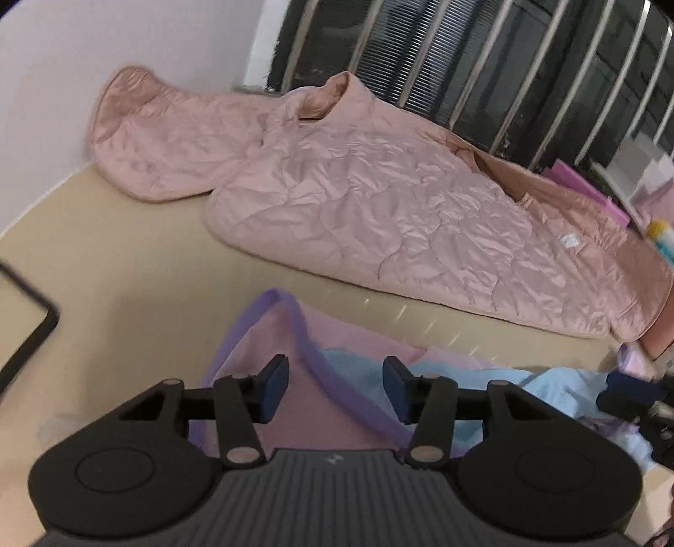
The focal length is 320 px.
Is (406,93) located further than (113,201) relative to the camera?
Yes

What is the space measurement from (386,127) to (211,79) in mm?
382

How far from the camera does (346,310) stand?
0.219 meters

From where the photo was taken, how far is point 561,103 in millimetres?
565

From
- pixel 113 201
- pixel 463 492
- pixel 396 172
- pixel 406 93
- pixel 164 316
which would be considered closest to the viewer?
pixel 463 492

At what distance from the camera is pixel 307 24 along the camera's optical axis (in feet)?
1.683

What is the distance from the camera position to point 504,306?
0.903 ft

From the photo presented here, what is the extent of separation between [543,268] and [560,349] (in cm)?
15.3

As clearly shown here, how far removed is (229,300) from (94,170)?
0.242 metres

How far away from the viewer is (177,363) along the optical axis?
15.3 centimetres

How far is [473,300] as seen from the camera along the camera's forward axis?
0.265 meters

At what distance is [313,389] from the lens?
0.167 m

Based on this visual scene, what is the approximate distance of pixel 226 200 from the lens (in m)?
0.253

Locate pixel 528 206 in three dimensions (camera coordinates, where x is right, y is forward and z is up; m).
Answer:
(0.389, 0.540, 0.167)

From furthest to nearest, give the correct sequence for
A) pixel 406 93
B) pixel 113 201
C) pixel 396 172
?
pixel 406 93, pixel 396 172, pixel 113 201

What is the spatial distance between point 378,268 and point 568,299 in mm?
291

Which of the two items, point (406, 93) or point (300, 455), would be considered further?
point (406, 93)

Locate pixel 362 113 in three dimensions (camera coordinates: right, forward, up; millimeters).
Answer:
(51, 572, 358)

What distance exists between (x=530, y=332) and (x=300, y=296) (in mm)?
229

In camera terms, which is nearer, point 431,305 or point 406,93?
point 431,305

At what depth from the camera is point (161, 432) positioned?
59 mm

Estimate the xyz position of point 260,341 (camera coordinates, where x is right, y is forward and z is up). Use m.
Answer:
(-0.044, 0.175, -0.030)

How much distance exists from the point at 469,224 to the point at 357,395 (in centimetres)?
30.8
